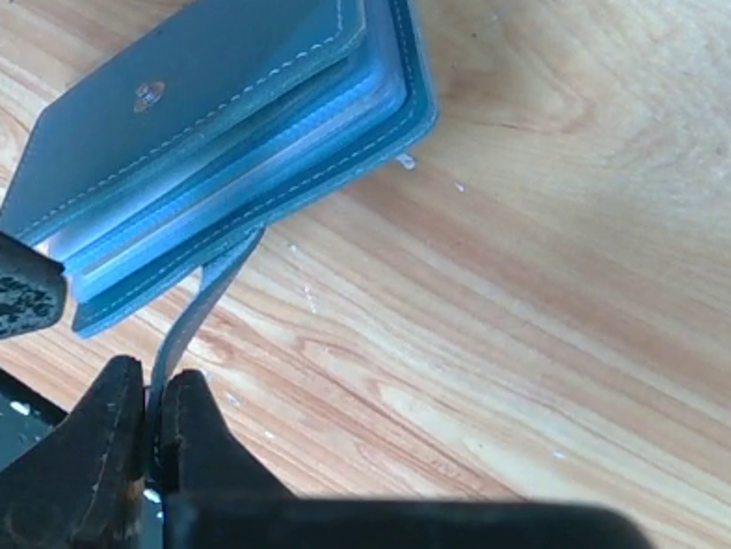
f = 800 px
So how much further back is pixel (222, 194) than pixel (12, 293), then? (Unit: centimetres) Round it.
4 centimeters
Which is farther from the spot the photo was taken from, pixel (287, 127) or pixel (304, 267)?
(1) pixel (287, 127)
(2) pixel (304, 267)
(2) pixel (304, 267)
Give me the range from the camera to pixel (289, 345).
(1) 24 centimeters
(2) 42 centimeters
(1) 24 centimeters
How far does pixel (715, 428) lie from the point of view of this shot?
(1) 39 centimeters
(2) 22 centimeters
(2) 22 centimeters
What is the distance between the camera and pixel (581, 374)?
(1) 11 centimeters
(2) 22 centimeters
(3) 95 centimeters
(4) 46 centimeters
(2) 22 centimeters
